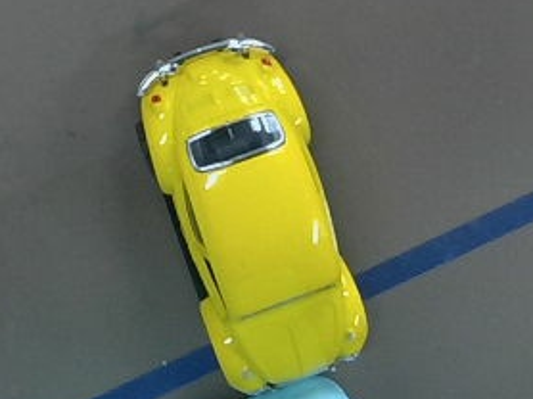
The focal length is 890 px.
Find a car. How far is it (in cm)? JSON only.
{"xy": [223, 131], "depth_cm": 23.9}
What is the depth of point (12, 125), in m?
0.260
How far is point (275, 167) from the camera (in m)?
0.239
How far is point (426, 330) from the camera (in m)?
0.295
